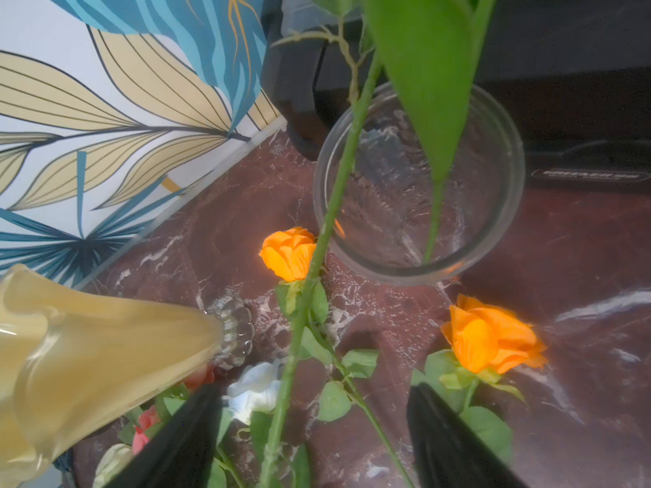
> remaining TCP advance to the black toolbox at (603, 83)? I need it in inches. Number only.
2.5
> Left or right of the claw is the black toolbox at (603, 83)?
right
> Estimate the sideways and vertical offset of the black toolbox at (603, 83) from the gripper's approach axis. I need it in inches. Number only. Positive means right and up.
(4.6, 3.6)
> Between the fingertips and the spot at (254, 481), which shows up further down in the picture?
the spot at (254, 481)
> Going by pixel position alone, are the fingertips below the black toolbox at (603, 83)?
yes
